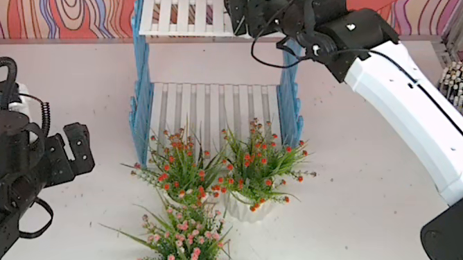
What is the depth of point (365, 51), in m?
0.562
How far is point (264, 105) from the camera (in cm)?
108.5
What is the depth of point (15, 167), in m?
0.541
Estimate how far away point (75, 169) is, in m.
0.655
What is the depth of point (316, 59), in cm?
60.4
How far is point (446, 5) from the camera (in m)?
1.199
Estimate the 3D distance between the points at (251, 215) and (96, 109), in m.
0.405
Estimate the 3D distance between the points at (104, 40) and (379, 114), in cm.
81.8
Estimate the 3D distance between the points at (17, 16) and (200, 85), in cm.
47.1
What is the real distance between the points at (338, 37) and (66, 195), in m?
0.621
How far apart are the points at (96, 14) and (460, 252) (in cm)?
91.9
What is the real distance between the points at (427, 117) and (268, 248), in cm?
46.6
